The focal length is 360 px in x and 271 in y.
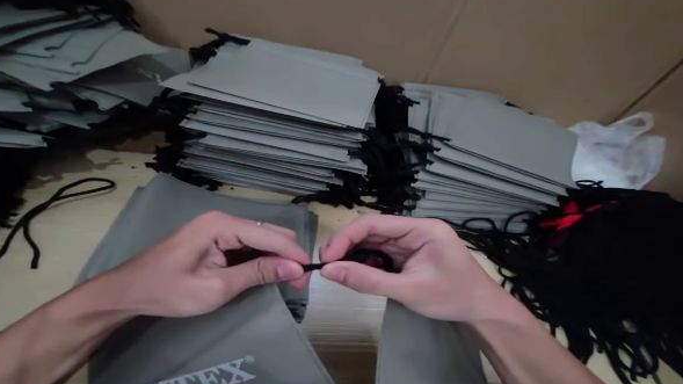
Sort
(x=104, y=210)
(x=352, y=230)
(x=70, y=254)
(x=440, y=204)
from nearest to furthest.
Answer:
(x=352, y=230)
(x=70, y=254)
(x=104, y=210)
(x=440, y=204)

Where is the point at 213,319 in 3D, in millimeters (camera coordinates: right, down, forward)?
(-89, 116, 230)

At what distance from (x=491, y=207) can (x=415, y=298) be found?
29.3cm

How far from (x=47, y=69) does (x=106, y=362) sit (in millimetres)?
343

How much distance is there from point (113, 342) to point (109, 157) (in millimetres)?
322

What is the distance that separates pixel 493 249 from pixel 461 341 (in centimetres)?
18.8

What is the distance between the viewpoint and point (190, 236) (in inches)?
8.25

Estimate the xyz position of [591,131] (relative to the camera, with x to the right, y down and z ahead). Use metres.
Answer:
(0.377, -0.114, 0.607)

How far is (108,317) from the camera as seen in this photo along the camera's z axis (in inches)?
7.66

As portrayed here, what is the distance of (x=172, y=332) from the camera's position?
0.232 m

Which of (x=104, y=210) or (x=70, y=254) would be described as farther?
(x=104, y=210)

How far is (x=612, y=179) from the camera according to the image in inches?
24.17

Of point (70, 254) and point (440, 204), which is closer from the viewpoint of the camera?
point (70, 254)

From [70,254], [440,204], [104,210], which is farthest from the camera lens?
[440,204]

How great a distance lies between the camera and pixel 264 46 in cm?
46.5

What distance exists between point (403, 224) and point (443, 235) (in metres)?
0.026

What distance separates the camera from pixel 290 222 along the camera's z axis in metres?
0.402

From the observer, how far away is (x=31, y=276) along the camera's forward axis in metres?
0.301

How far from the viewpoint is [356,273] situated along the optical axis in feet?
0.715

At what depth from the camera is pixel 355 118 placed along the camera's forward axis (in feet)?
1.236

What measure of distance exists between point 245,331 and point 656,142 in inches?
27.03

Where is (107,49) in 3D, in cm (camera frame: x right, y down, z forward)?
(-24.3, -19.2, 40.1)
